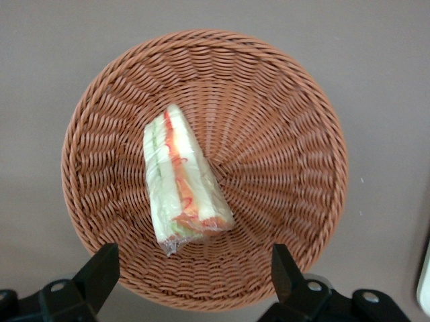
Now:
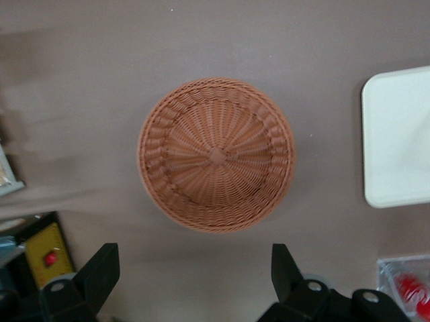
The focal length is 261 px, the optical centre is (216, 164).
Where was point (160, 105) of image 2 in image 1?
[131, 56]
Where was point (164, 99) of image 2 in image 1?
[142, 47]
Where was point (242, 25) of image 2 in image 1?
out of view
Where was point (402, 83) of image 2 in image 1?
out of view
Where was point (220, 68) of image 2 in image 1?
[250, 33]
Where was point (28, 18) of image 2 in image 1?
out of view
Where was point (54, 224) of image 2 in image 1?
out of view
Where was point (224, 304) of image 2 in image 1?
out of view
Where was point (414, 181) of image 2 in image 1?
out of view
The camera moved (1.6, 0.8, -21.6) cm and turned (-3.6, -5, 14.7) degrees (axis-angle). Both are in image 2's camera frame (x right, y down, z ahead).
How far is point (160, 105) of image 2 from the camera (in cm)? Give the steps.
In image 1: (131, 56)
Lens distortion: small
Corrected for the turn = (131, 56) rotated by (3.6, 5, -14.7) degrees = (127, 62)
Shift in y = 62 - 105 = -43 px
Pixels from centre = 62 - 164 = -102 px
Depth = (focal length · move down - pixels from centre · move ahead) / shift = (261 · 0.8 - (-102) · (-21.6)) / (-43) = (208.8 - 2203.2) / (-43) = -1994.4 / (-43) = 46.4 cm
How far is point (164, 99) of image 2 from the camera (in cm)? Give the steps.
In image 1: (142, 47)
Lens distortion: small
Corrected for the turn = (142, 47) rotated by (3.6, 5, -14.7) degrees = (135, 50)
Shift in y = 50 - 99 = -49 px
Pixels from centre = 50 - 164 = -114 px
Depth = (focal length · move down - pixels from centre · move ahead) / shift = (261 · 0.8 - (-114) · (-21.6)) / (-49) = (208.8 - 2462.4) / (-49) = -2253.6 / (-49) = 46.0 cm
